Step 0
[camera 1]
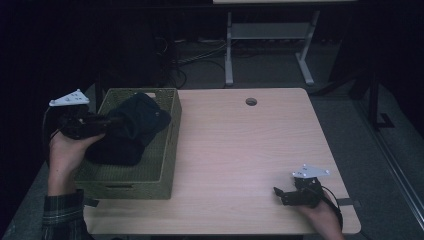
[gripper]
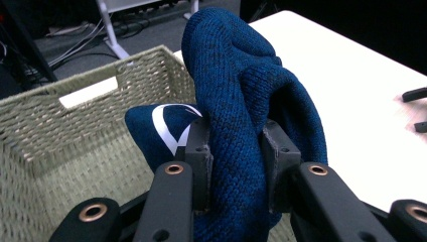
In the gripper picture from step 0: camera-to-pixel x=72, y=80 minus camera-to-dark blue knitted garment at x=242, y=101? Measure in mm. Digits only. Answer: 202
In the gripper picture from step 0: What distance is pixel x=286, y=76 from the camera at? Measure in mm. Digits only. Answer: 100
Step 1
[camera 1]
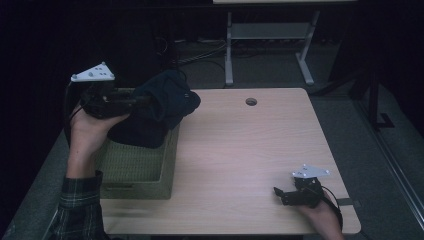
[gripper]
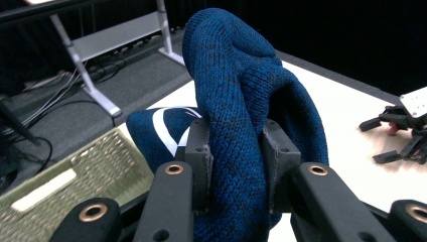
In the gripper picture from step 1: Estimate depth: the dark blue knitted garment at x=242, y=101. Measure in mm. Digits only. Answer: 90
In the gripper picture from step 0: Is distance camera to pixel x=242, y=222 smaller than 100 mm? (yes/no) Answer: yes
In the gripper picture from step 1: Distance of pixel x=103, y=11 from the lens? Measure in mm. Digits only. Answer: 1815
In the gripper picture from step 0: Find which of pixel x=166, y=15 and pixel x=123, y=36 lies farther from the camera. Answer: pixel x=166, y=15
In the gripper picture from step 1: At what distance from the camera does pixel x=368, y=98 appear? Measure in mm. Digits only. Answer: 579
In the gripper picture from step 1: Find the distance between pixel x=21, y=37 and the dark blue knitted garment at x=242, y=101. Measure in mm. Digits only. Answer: 2127
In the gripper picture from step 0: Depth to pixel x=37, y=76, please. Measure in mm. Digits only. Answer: 1452
